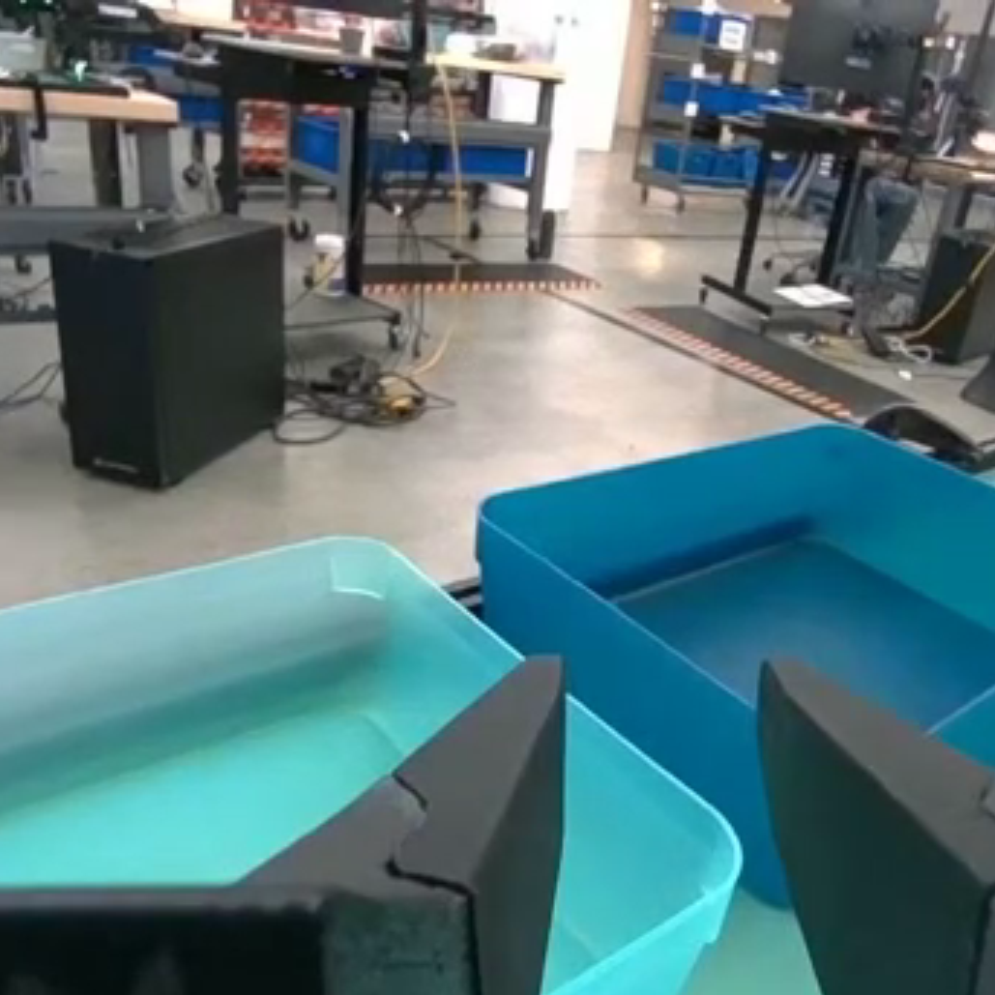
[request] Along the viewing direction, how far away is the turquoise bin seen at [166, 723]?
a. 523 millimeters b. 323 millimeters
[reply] b
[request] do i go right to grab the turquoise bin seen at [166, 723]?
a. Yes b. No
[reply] b
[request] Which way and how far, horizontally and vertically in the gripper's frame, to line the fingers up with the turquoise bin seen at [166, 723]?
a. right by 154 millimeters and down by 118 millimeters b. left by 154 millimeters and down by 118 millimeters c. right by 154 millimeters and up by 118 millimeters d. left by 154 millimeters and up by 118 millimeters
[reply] b
